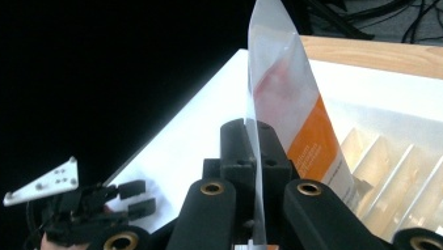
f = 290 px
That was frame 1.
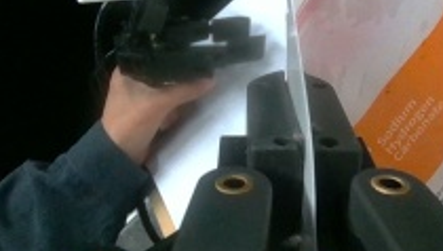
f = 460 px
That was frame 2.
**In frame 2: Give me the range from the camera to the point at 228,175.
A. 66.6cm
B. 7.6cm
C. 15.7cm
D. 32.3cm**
B.

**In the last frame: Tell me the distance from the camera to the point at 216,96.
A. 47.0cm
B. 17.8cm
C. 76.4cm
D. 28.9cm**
A.

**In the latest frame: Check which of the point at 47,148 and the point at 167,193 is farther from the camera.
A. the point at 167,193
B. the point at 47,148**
B.

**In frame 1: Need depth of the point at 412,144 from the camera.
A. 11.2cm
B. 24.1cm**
B.

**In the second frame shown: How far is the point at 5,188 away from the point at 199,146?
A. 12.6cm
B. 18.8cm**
B.

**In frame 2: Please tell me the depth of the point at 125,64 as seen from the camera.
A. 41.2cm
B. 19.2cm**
A.

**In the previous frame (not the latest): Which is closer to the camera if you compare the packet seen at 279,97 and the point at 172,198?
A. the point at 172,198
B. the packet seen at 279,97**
B.

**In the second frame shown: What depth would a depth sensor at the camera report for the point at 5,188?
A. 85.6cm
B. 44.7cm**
B.

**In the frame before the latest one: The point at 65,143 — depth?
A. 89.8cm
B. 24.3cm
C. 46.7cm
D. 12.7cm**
A.

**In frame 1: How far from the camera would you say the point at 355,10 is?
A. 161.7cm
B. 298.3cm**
A.

